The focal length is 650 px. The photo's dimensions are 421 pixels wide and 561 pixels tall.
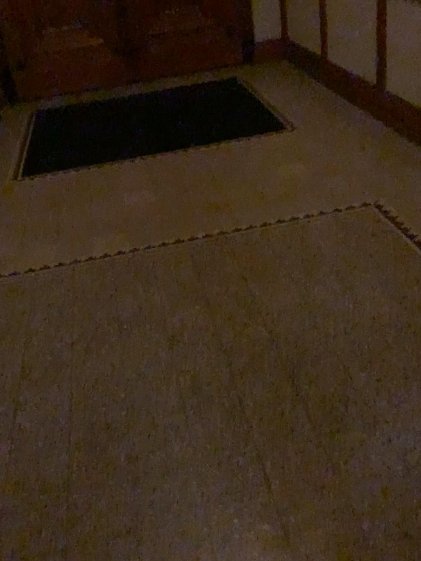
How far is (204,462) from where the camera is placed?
2008 millimetres

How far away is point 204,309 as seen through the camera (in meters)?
2.81

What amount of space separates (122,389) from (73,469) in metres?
0.40

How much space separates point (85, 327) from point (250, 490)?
1.20m

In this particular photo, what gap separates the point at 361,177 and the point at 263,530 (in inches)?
103

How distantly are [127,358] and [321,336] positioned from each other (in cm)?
76

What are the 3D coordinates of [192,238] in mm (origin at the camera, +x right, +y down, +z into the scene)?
(-94, -221, 3454)

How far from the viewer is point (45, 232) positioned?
12.4 feet

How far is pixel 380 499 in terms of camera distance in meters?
1.79

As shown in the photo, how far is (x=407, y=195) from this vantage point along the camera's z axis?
3.57 m

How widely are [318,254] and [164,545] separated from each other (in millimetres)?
1729

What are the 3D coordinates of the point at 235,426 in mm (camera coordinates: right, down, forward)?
(84, 483, 2137)

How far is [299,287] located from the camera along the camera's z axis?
2.86 meters

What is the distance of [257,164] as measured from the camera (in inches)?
170

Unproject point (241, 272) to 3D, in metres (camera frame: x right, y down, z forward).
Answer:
(0.15, -0.04, 3.05)

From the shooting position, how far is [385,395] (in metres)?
2.17

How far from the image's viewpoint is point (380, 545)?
5.46 ft
